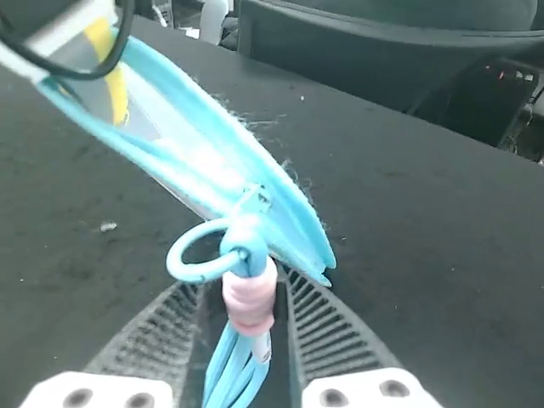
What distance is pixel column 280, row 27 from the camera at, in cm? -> 52.0 cm
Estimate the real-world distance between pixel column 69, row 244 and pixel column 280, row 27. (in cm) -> 38.5 cm
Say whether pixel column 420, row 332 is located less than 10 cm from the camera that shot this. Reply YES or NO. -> NO
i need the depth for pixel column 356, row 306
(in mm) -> 278 mm
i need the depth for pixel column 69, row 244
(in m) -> 0.299 m
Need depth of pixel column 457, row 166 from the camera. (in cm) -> 38.9 cm
